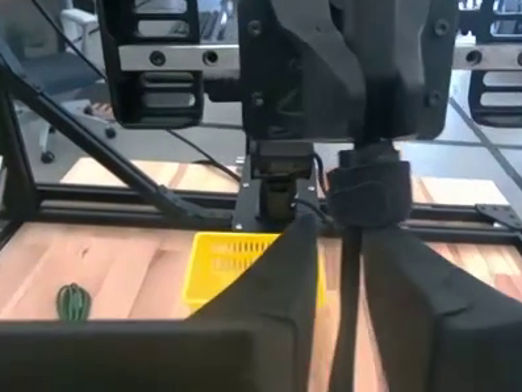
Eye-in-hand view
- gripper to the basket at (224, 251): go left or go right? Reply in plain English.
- For alignment with the basket at (224, 251), the direction of travel is left.
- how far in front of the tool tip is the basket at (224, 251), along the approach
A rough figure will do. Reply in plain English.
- The basket at (224, 251) lies ahead of the gripper tips, along the gripper axis, by 36 centimetres.
